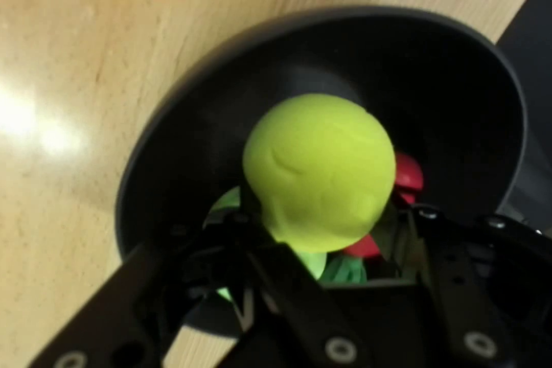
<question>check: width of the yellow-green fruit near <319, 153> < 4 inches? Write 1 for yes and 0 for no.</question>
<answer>1</answer>
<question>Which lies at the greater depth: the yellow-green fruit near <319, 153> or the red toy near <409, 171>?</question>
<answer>the red toy</answer>
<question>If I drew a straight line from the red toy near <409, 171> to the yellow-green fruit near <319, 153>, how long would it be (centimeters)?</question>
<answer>8.2 centimeters</answer>
